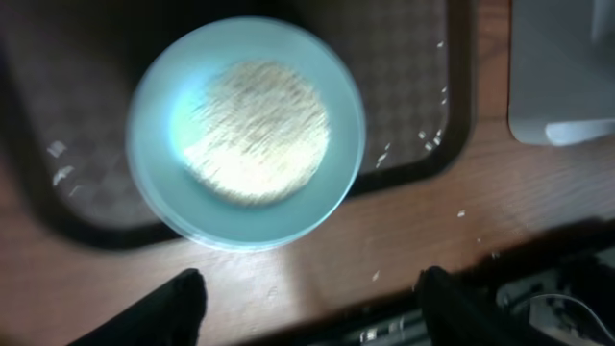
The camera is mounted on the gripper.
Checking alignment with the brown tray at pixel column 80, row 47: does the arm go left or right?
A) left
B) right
A
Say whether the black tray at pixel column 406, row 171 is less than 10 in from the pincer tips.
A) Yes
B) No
A
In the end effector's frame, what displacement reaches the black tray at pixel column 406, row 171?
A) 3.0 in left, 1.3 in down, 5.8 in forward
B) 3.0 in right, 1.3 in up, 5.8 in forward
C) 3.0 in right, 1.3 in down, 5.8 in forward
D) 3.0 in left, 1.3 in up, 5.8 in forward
C
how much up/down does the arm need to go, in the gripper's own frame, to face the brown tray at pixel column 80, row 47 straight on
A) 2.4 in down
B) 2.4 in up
B
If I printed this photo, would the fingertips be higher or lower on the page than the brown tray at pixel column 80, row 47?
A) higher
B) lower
B
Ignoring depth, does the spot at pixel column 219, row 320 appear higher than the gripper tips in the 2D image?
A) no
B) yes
A
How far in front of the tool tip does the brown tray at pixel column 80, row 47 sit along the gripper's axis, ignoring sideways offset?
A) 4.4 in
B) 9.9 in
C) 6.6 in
A
